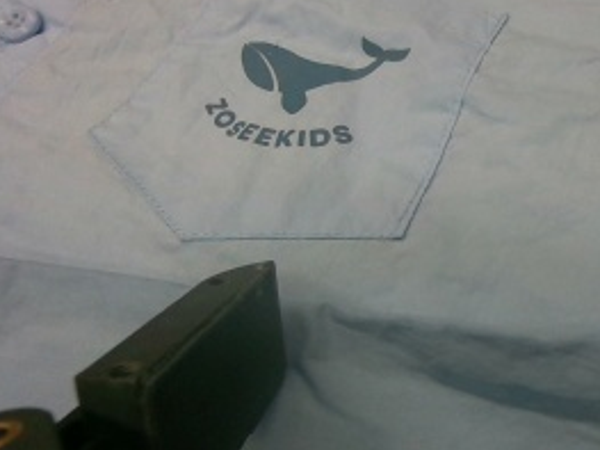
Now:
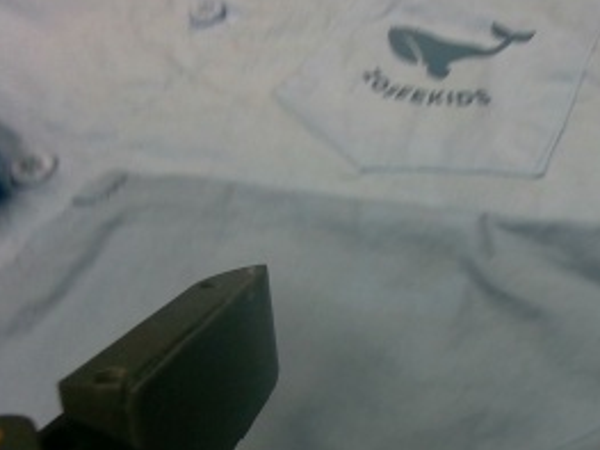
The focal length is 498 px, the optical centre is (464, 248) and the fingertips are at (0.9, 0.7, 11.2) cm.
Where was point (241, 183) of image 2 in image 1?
[31, 258]
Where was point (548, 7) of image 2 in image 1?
[431, 16]
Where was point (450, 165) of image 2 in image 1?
[292, 229]
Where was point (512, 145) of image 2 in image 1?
[370, 198]
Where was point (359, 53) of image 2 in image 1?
[203, 78]
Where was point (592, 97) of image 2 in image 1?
[470, 132]
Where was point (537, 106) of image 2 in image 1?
[405, 146]
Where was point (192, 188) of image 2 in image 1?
out of view
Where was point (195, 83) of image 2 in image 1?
out of view
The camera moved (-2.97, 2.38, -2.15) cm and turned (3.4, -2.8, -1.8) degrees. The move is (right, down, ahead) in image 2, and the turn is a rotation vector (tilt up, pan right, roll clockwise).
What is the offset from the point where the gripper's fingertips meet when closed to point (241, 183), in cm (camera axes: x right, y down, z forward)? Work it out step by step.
Match in image 1: (31, 258)
Lens distortion: small
Corrected for the turn = (31, 258) rotated by (-3.4, 2.8, 1.8) degrees = (71, 274)
Parallax in x = 71 - 241 = -170 px
Pixels from centre = 71 - 464 = -393 px
Depth = (focal length * move right - pixels from centre * move ahead) / parallax = (498 * (-2.97) - (-393) * (-2.15)) / (-170) = (-1479.06 - 844.95) / (-170) = -2324.01 / (-170) = 13.7 cm
Right of the camera = (x - centre x) * depth / focal length = (241 - 464) * 13.7 / 498 = -6.1 cm
Down from the camera = (y - centre y) * depth / focal length = (183 - 248) * 13.7 / 498 = -1.8 cm
From the fingertips = (right, down, depth) - fingertips = (-6.1, -1.8, 13.7) - (0.9, 0.7, 11.2) = (-7.0, -2.5, 2.5) cm
Would closing now pinch that exact spot? no
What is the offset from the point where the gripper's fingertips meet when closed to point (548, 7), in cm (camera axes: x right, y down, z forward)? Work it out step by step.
Match in image 1: (431, 16)
Lens distortion: small
Corrected for the turn = (431, 16) rotated by (-3.4, 2.8, 1.8) degrees = (463, 51)
Parallax in x = 463 - 548 = -85 px
Pixels from centre = 463 - 464 = -1 px
Depth = (focal length * move right - pixels from centre * move ahead) / parallax = (498 * (-2.97) - (-1) * (-2.15)) / (-85) = (-1479.06 - 2.15) / (-85) = -1481.21 / (-85) = 17.4 cm
Right of the camera = (x - centre x) * depth / focal length = (548 - 464) * 17.4 / 498 = 2.9 cm
Down from the camera = (y - centre y) * depth / focal length = (7 - 248) * 17.4 / 498 = -8.4 cm
From the fingertips = (right, down, depth) - fingertips = (2.9, -8.4, 17.4) - (0.9, 0.7, 11.2) = (2.0, -9.1, 6.2) cm
Would closing now pinch that exact spot? no
